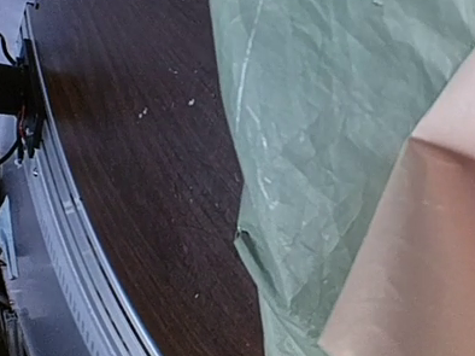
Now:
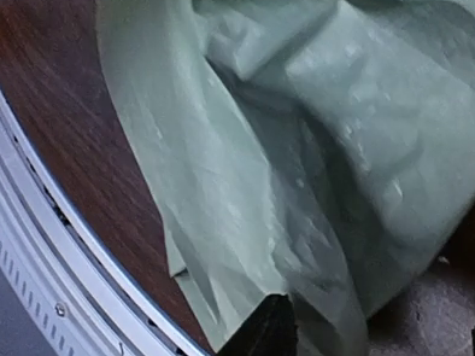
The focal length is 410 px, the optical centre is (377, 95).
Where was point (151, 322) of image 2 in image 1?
out of view
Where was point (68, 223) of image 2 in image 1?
[138, 332]
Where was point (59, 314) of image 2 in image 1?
out of view
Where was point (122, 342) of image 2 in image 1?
out of view
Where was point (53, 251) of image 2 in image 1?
[127, 350]
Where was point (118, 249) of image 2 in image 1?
out of view
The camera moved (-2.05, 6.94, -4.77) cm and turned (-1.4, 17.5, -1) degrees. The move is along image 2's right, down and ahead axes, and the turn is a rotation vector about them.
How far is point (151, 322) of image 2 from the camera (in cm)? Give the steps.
Match in image 1: out of view, so can't triangulate
Depth: about 18.5 cm
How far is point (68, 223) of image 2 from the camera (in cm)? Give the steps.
Match in image 1: (138, 332)
Lens distortion: too large to triangulate
Depth: about 20.5 cm
